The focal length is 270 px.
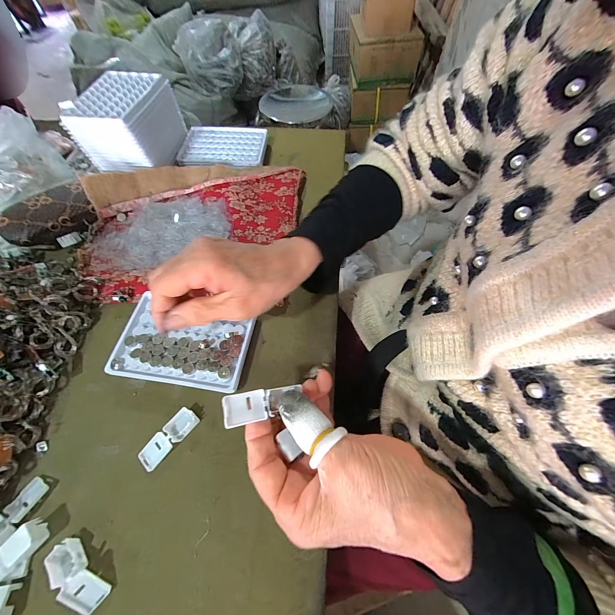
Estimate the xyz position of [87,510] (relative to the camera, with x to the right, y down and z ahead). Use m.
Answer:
(-0.182, 0.168, 0.226)

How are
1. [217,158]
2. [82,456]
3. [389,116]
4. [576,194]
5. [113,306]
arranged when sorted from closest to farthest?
[576,194], [82,456], [113,306], [217,158], [389,116]

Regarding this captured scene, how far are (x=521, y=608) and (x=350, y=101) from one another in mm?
1777

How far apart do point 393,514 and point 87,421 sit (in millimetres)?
280

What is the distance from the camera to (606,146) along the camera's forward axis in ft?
0.427

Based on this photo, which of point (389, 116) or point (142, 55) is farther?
point (389, 116)

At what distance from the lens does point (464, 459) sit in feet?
0.802

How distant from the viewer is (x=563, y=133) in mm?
151

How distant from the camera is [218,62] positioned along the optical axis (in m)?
1.190

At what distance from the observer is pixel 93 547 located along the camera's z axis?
0.212 meters

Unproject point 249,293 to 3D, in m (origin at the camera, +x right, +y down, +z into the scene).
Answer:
(-0.044, -0.011, 0.207)

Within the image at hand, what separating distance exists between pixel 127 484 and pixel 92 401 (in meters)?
0.089

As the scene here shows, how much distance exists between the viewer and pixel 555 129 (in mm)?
157

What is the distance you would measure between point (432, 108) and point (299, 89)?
1.028 metres

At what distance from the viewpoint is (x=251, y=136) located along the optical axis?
457mm

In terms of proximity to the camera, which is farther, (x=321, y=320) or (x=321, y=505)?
(x=321, y=320)

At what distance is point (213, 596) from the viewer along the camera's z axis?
0.655 ft

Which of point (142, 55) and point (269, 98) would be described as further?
point (142, 55)

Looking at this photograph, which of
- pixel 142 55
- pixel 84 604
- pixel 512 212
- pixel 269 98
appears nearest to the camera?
pixel 512 212

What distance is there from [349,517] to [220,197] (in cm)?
38.0

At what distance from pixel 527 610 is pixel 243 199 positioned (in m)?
0.444

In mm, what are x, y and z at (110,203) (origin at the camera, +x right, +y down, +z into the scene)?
(-266, -140, 368)

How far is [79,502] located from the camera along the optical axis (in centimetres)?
22.9
